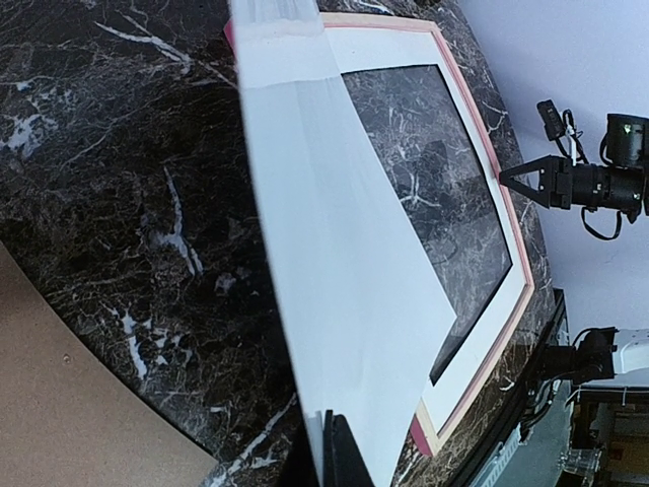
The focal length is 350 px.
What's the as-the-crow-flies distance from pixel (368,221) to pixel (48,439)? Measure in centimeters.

26.6 centimetres.

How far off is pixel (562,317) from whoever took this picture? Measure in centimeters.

61.8 centimetres.

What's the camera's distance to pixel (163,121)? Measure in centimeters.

20.2 centimetres.

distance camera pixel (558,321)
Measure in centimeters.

59.6 centimetres.

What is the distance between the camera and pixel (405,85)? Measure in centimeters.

36.2 centimetres.

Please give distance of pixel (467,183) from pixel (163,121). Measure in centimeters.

36.2 centimetres.

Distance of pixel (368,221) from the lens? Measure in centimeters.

26.8 centimetres.

